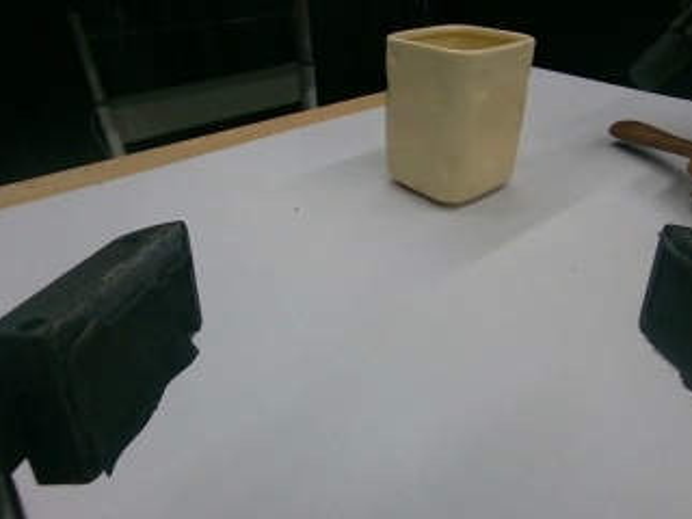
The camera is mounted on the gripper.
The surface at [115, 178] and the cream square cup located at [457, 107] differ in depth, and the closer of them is the cream square cup located at [457, 107].
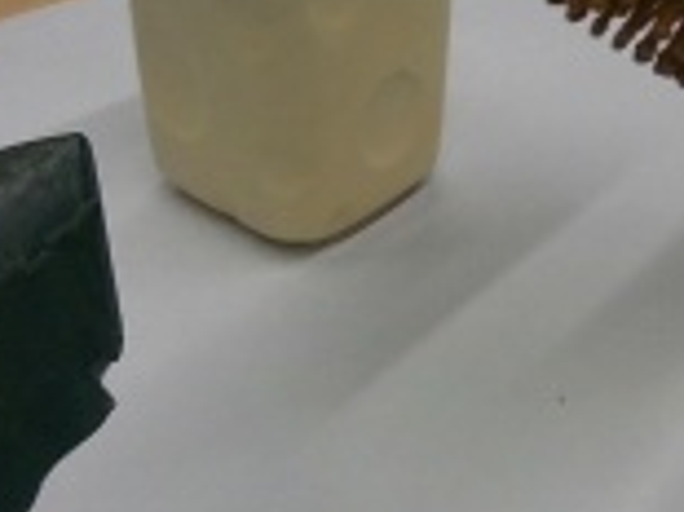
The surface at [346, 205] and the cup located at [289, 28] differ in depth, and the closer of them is the cup located at [289, 28].
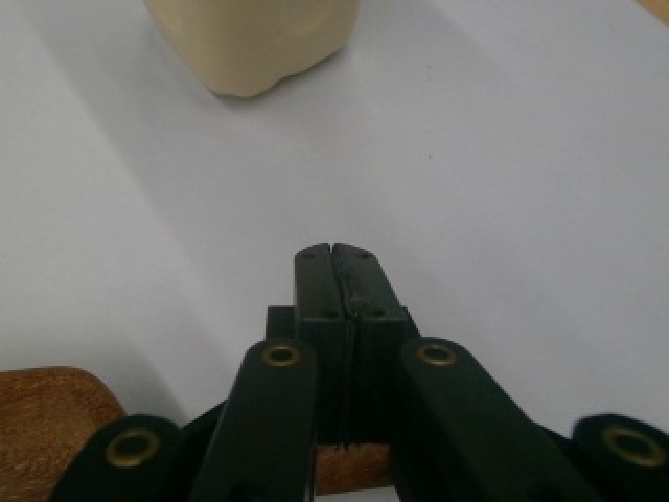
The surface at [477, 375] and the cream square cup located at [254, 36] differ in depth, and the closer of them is the surface at [477, 375].
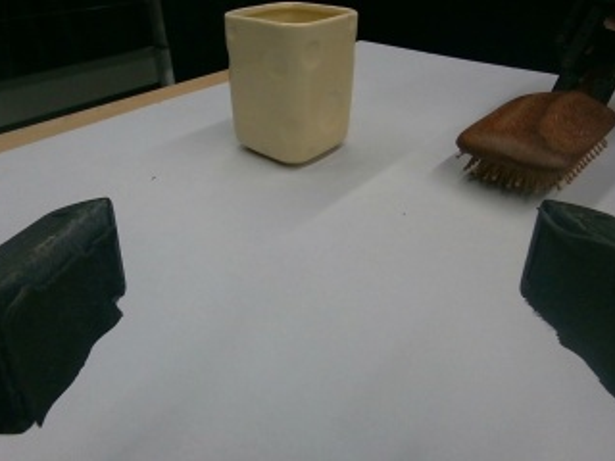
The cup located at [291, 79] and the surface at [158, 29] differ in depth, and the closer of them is the cup located at [291, 79].
